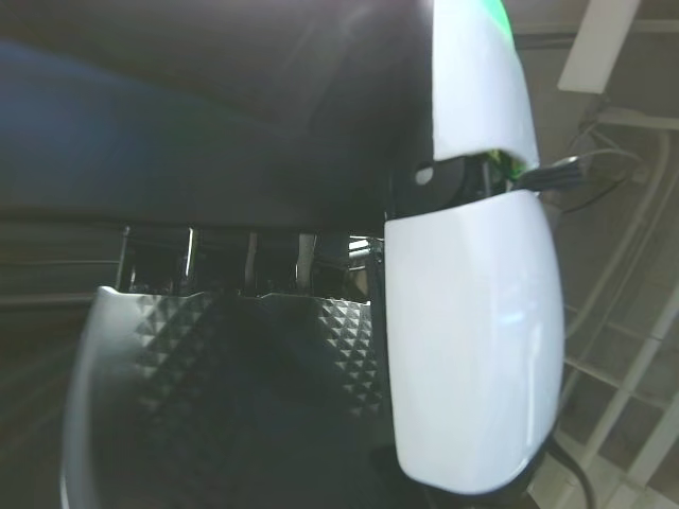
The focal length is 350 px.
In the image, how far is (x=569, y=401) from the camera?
90.79 inches

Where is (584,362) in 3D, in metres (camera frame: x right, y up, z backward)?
(1.533, -0.541, -2.285)

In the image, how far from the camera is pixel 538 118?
2.04 m

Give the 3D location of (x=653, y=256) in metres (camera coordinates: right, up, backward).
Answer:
(1.760, 0.138, -2.001)

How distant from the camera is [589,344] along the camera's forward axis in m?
2.26

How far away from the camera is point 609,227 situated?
208.4 cm

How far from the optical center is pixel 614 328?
7.124ft

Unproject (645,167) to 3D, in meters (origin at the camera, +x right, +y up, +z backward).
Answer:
(1.630, 0.624, -1.895)

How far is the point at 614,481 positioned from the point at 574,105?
7.250 ft

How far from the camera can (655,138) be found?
5.999 ft

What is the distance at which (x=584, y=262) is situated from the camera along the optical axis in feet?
7.22

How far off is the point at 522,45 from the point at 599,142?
0.72m

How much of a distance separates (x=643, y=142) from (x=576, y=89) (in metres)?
0.58

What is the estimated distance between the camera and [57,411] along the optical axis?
45.0 cm

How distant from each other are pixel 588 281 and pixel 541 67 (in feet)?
4.31

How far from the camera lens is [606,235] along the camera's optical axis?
2.11 metres
